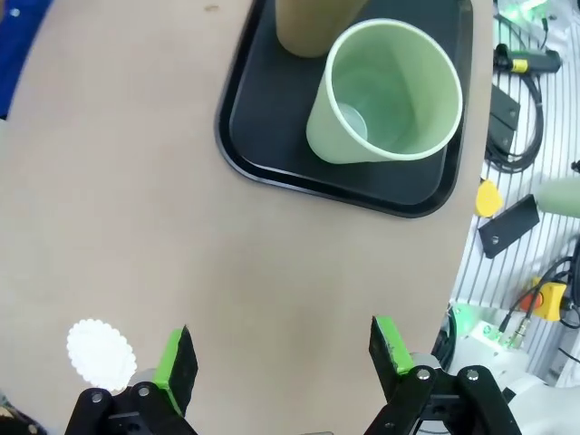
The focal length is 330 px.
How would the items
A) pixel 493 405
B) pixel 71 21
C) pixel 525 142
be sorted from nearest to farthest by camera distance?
pixel 493 405 → pixel 71 21 → pixel 525 142

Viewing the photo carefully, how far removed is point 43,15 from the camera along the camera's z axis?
27.0 centimetres

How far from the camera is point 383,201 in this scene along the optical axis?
12.88 inches

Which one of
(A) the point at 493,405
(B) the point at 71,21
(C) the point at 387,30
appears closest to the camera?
(A) the point at 493,405

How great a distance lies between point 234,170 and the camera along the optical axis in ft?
1.029

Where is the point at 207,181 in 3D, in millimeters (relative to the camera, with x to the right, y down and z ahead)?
(-74, -42, 312)

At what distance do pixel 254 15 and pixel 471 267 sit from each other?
0.512 m

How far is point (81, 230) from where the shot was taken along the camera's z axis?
0.298 m

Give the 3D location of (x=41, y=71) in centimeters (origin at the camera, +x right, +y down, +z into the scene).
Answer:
(-28.5, -18.0, 27.9)

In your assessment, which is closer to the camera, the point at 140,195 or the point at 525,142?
the point at 140,195

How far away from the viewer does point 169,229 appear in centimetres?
31.0

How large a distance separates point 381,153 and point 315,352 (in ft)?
0.809

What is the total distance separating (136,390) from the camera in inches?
3.40

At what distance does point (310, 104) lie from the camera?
12.16 inches

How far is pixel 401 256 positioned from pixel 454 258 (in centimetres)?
7.2

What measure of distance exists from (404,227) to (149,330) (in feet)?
0.953

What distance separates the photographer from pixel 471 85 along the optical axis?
0.339 metres

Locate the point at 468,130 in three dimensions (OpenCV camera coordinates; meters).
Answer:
(0.220, -0.112, 0.339)

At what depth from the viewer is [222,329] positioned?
0.321m

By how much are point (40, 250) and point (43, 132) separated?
13.1 cm

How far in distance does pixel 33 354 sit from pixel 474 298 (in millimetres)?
687

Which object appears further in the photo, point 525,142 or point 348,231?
point 525,142

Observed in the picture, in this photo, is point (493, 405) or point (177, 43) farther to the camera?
point (177, 43)
